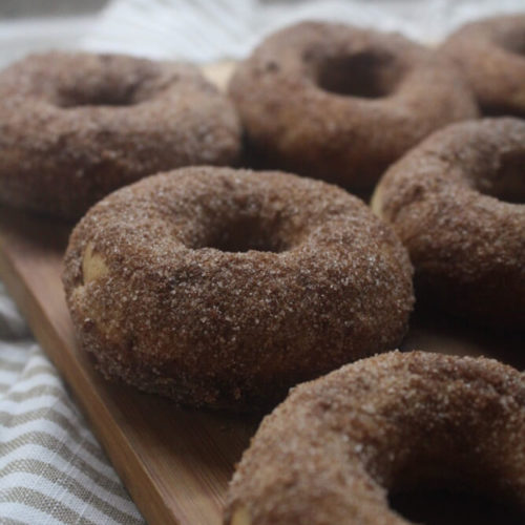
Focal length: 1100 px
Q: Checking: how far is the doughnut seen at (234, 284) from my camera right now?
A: 0.264 m
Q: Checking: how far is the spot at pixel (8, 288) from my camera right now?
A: 0.329 m
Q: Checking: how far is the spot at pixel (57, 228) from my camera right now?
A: 0.335 m
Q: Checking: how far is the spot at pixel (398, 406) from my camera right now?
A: 0.239 m
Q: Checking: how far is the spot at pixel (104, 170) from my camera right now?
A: 0.324 m
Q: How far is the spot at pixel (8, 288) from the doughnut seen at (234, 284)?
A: 0.095 m
